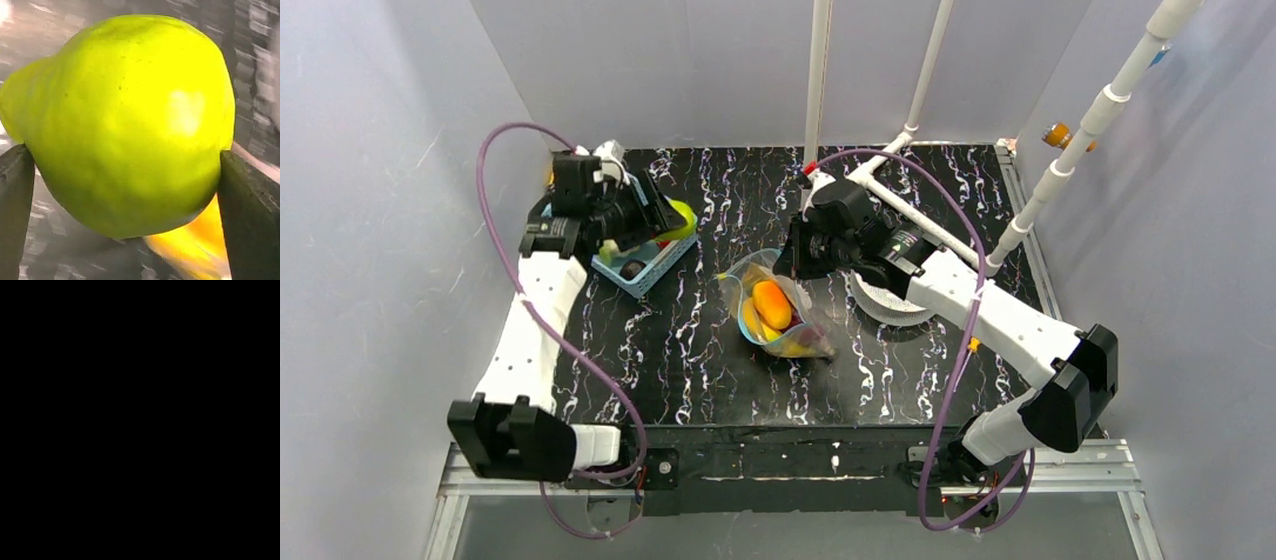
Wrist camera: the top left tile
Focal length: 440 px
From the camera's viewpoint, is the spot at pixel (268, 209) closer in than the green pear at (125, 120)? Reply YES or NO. YES.
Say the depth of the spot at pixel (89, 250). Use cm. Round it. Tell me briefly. Approximately 44 cm.
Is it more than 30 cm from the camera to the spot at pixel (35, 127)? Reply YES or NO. NO.
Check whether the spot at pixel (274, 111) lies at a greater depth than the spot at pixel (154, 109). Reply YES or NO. YES.
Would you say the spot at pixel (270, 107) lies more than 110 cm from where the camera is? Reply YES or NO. NO.
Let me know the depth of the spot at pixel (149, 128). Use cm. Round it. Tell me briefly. The spot at pixel (149, 128) sits about 11 cm away.
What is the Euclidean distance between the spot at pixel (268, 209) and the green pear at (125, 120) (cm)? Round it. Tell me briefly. That's roughly 4 cm.
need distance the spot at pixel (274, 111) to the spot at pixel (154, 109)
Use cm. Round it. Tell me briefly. About 46 cm apart.
